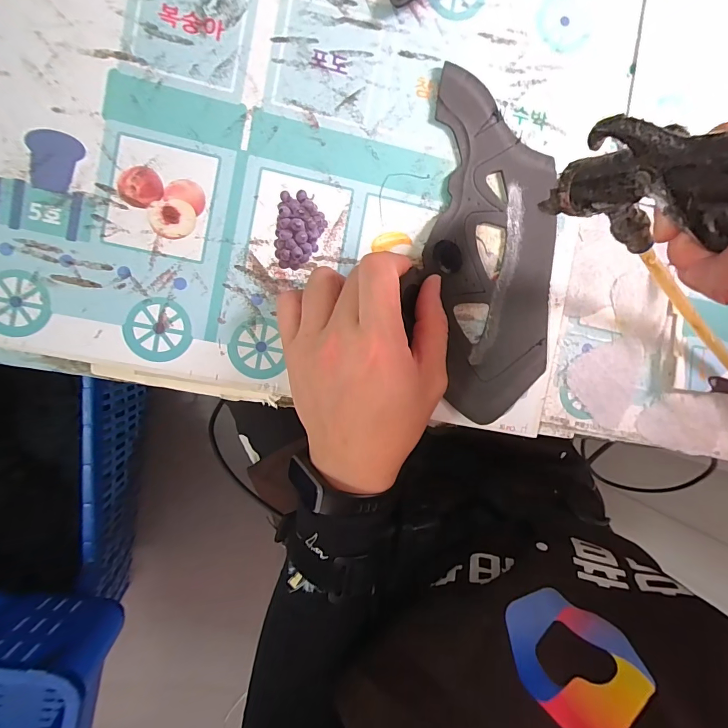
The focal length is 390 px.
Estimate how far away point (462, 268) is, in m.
0.255
